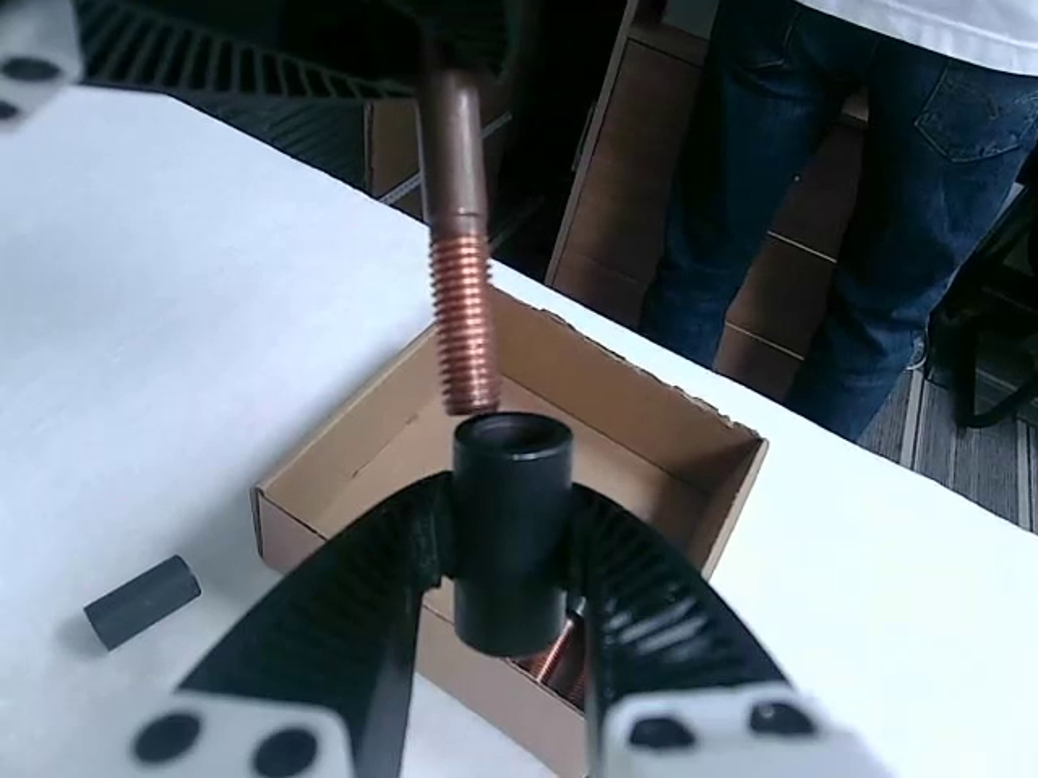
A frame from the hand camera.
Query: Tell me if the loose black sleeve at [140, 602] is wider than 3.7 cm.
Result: no
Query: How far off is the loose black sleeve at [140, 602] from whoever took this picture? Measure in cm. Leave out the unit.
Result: 26.1
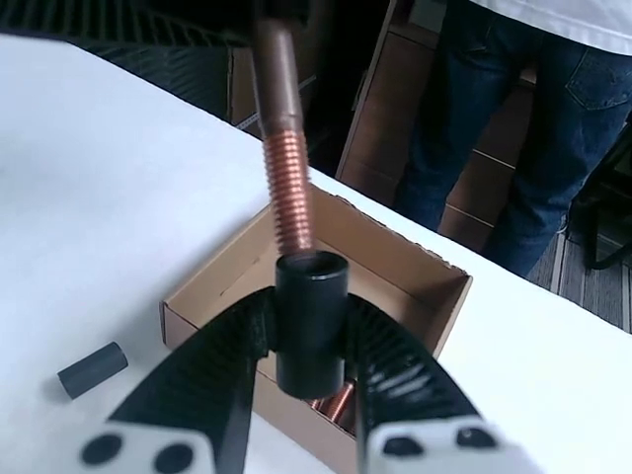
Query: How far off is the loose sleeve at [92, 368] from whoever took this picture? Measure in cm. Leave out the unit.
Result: 26.1
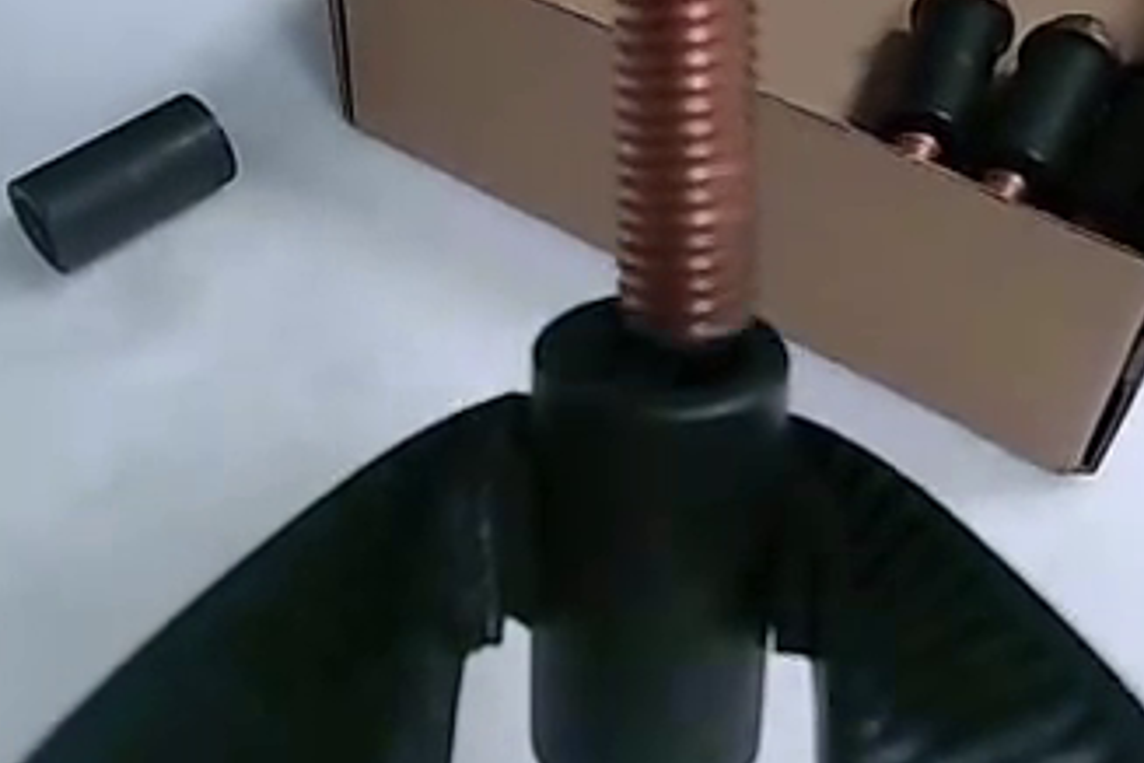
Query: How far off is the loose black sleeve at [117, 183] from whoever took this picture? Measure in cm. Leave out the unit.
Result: 26.9
